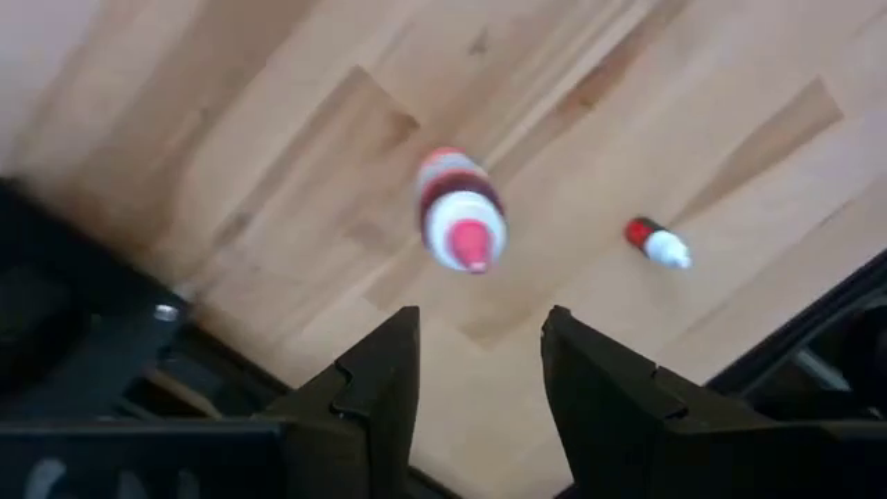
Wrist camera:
Along the gripper's pointing direction, the small bottle located at x=660, y=244 lies ahead of the fingertips by 0.129m.
Taken left-right from the claw, the small bottle located at x=660, y=244 is located 0.103m right.
